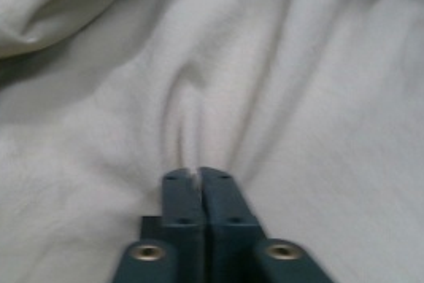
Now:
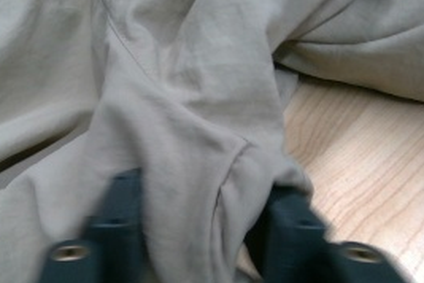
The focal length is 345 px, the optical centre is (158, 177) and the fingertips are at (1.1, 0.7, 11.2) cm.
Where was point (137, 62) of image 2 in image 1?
out of view
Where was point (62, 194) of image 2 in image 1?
[304, 58]
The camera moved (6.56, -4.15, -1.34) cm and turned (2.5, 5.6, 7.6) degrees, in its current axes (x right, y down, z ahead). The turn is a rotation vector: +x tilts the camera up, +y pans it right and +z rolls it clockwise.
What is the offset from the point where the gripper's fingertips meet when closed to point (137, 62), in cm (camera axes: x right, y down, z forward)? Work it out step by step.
Match in image 1: out of view, so can't triangulate
Estimated depth ≈ 12.8 cm
Right of the camera = (x − centre x) × depth ÷ focal length = (137 − 158) × 12.8 ÷ 345 = -0.8 cm
Down from the camera = (y − centre y) × depth ÷ focal length = (62 − 177) × 12.8 ÷ 345 = -4.3 cm
From the fingertips = (right, down, depth) − fingertips = (-0.8, -4.3, 12.8) − (1.1, 0.7, 11.2) = (-1.9, -5.0, 1.6) cm
Between the fingers? no
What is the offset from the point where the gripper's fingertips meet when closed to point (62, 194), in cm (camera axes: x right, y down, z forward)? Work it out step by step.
Match in image 1: (304, 58)
Lens distortion: small
Corrected for the turn = (304, 58) rotated by (-2.5, -5.6, -7.6) degrees = (249, 63)
Parallax in x = 249 − 62 = 187 px
Pixels from centre = 249 − 158 = 91 px
Depth = (focal length × move right − pixels from centre × move ahead) ÷ parallax = (345 × 6.56 − 91 × (-1.34)) ÷ 187 = (2263.2 − (-121.94)) ÷ 187 = 2385.14 ÷ 187 = 12.8 cm
Right of the camera = (x − centre x) × depth ÷ focal length = (62 − 158) × 12.8 ÷ 345 = -3.6 cm
Down from the camera = (y − centre y) × depth ÷ focal length = (194 − 177) × 12.8 ÷ 345 = 0.6 cm
From the fingertips = (right, down, depth) − fingertips = (-3.6, 0.6, 12.8) − (1.1, 0.7, 11.2) = (-4.7, -0.1, 1.6) cm
Between the fingers? maybe
